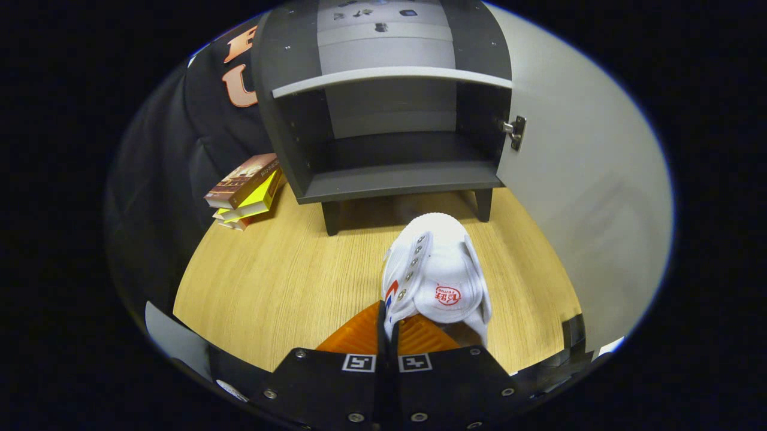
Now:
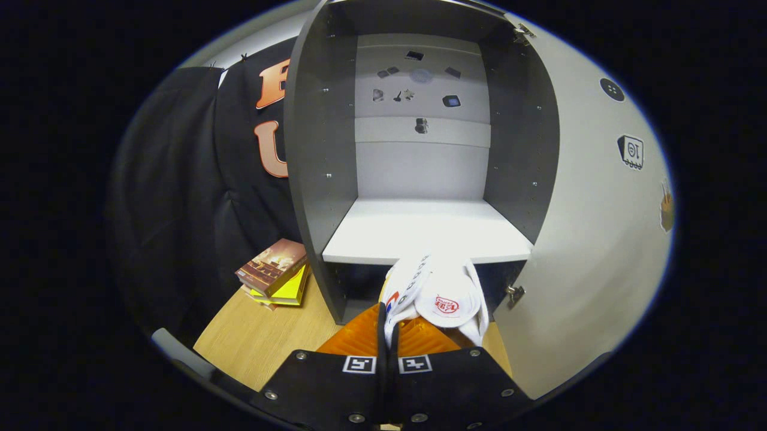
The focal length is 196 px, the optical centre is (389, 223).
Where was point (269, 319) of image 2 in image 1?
[238, 241]
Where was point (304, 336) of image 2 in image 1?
[273, 249]
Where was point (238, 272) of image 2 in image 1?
[207, 195]
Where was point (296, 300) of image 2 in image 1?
[264, 206]
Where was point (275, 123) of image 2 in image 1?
[242, 65]
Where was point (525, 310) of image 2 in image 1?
[535, 143]
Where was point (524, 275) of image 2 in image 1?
[515, 106]
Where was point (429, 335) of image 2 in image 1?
on the gripper
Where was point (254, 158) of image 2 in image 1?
[224, 98]
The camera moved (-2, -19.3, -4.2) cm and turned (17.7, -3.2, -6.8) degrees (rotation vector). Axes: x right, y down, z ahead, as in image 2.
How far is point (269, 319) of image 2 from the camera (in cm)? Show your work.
In image 1: (238, 241)
Lens distortion: too large to triangulate
Depth by eye: about 42.3 cm
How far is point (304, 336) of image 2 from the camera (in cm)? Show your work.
In image 1: (273, 249)
Lens distortion: too large to triangulate
Depth by eye: about 39.2 cm
